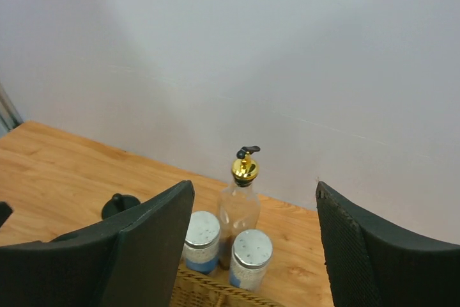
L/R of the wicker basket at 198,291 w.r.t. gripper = left
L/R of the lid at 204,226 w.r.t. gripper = left
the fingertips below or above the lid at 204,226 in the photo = above
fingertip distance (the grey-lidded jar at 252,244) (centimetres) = 27
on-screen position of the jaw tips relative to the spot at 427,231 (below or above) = above
